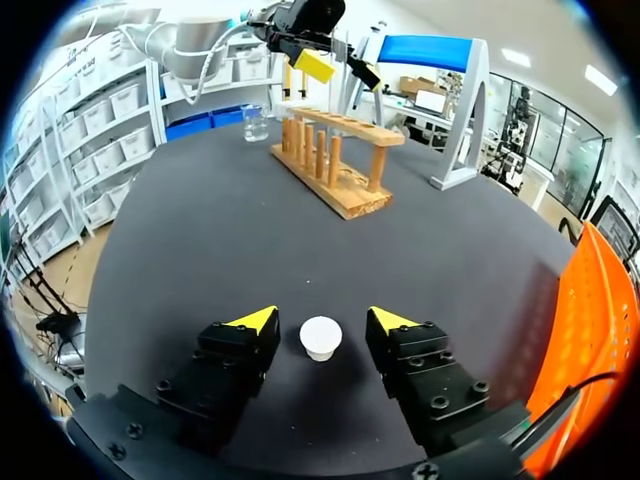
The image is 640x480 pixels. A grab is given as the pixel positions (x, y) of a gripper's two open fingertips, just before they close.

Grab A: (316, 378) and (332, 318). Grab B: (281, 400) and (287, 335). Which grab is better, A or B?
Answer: A

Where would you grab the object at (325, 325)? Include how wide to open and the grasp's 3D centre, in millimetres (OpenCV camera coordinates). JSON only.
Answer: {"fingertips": [[285, 343], [355, 346]], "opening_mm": 42, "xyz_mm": [-2, 67, 112]}

